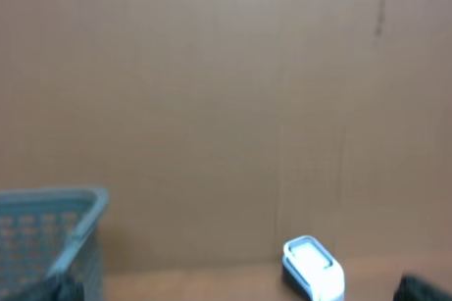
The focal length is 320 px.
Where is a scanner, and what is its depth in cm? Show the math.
Position in the image: (314, 277)
Edge pixels: (295, 289), (333, 257)
Span in pixels = √((333 - 295)² + (289 - 257)²) = 50 px
Physical span ≈ 10.6 cm
Distance from the camera = focal length · physical span / span in pixels = 320 · 10.6 / 50 = 67.8 cm
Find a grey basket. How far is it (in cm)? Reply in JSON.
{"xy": [3, 246], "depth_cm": 53.1}
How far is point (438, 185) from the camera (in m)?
0.746
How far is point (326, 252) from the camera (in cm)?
68.4
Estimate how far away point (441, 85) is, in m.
0.665
